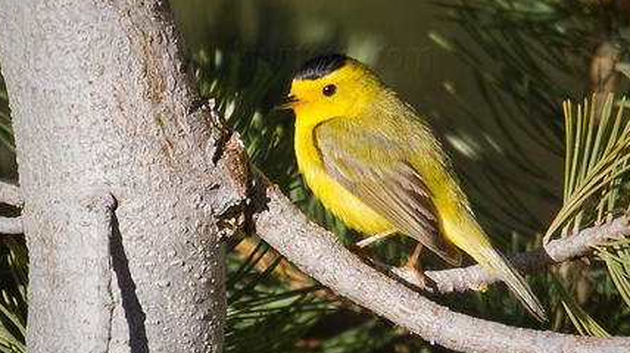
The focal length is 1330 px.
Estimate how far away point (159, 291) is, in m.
0.240
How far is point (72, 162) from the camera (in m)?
0.236
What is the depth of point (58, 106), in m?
0.235
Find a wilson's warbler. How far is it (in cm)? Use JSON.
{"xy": [386, 166], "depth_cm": 36.8}
